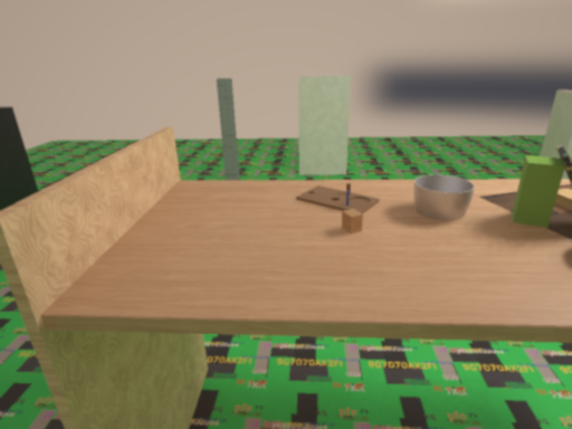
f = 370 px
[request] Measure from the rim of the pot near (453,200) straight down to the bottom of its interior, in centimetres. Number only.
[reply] 6.0
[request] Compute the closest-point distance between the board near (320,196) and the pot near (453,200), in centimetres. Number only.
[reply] 8.3
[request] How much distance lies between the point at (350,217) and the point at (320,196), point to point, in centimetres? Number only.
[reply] 20.5
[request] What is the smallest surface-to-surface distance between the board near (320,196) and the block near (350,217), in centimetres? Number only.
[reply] 5.7
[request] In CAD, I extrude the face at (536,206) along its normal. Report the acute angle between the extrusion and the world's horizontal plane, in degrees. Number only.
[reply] 0
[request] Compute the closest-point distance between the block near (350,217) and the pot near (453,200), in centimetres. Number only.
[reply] 15.8
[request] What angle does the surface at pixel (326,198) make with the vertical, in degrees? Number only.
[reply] 89
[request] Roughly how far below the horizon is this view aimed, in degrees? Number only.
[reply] 24
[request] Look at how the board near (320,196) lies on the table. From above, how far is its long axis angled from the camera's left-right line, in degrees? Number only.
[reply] 37
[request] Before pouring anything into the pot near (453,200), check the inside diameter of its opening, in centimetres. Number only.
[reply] 12.2
